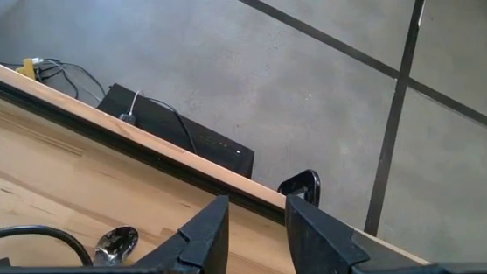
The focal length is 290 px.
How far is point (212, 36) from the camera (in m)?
1.558
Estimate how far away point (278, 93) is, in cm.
153.5
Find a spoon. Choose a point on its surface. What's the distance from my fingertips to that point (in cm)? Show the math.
Where the fingertips would meet: at (261, 206), depth ~ 10.9 cm
Spoon: at (116, 244), depth ~ 37.3 cm
Ahead = object depth - fingertip depth = 37.3 - 10.9 = 26.4 cm
Right of the fingertips ~ -16.5 cm
Down from the fingertips ~ 9.6 cm
Total distance = sqrt(ahead**2 + right**2 + down**2) = sqrt(26.4**2 + (-16.5)**2 + 9.6**2) = 32.6 cm
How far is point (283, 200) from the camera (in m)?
0.434
